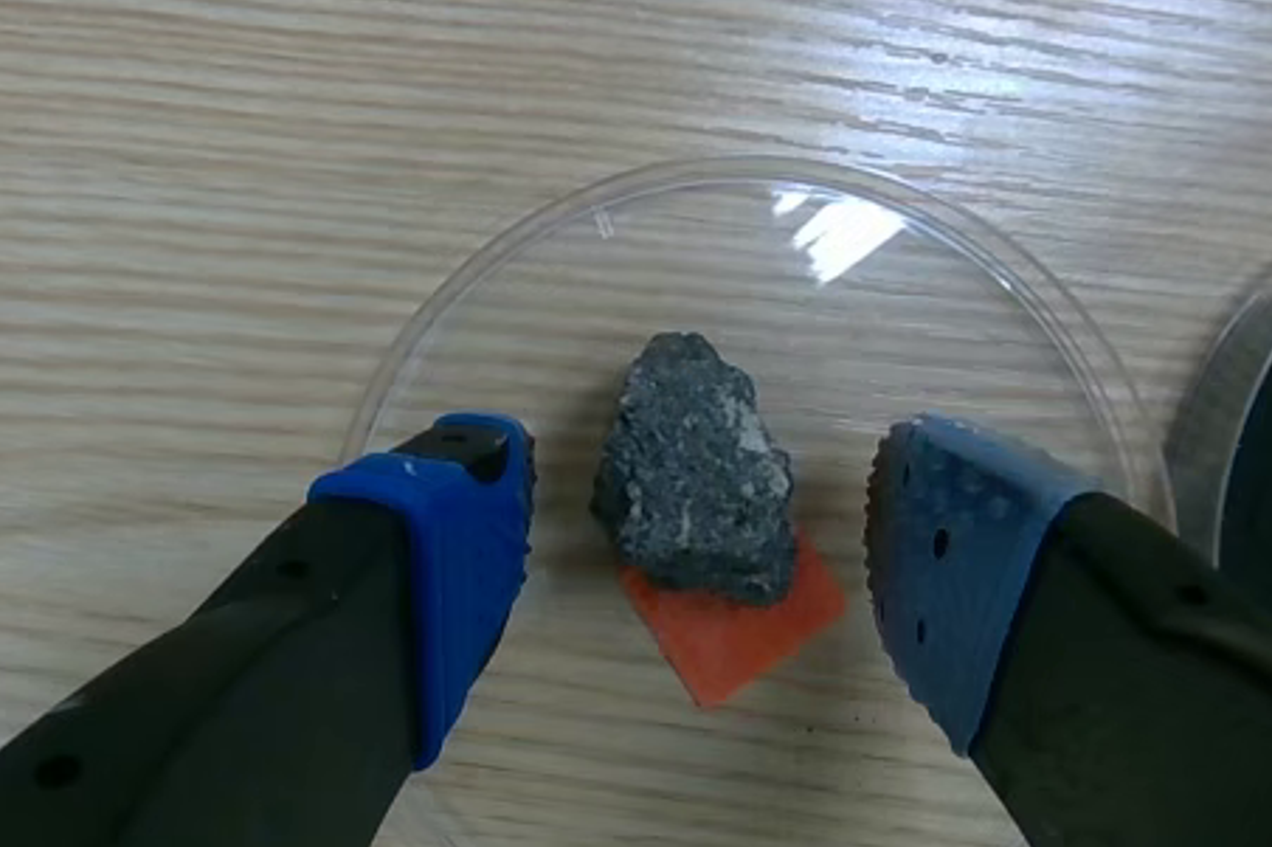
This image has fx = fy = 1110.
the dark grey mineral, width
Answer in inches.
Something like 0.8 inches.
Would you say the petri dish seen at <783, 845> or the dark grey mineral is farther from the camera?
The petri dish, I'd say.
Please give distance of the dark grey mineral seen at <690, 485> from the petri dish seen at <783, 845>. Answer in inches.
Straight line: 2.0 inches.
